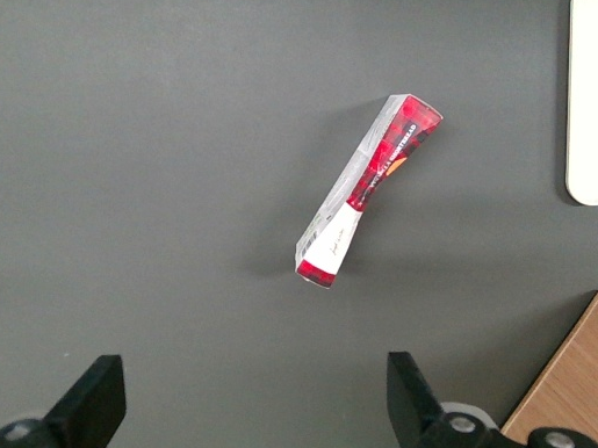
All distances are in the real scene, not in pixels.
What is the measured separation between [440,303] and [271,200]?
0.259 meters

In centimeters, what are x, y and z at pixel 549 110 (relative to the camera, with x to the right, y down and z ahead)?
(29.3, -13.3, 53.0)

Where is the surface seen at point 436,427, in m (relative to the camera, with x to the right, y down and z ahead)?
(0.032, 0.048, 0.107)

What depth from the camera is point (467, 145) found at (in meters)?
0.540

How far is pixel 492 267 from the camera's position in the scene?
58.2 centimetres

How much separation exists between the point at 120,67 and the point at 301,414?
0.512 metres

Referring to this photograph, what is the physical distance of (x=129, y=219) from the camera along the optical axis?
558mm

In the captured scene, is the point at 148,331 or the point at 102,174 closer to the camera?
the point at 102,174

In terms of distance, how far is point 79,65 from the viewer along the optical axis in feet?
1.667

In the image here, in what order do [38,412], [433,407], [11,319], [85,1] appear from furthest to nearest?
[38,412] > [11,319] > [85,1] > [433,407]

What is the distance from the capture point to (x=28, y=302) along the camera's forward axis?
586 mm

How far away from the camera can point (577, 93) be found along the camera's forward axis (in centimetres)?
51.9

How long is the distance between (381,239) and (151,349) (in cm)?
34.1

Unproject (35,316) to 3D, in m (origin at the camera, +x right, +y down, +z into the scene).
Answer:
(-0.352, 0.123, 0.591)

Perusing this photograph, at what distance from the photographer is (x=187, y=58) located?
50.9cm

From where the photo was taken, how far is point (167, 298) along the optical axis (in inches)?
23.12

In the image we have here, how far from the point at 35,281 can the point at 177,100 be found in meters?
0.304

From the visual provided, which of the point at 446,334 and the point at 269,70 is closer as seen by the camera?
the point at 269,70

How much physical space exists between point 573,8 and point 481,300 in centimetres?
35.5

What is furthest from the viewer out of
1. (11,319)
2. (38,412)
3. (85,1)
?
(38,412)

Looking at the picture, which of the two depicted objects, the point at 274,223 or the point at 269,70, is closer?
the point at 269,70

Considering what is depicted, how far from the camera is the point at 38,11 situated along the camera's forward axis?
1.613 feet

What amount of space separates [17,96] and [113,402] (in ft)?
1.671
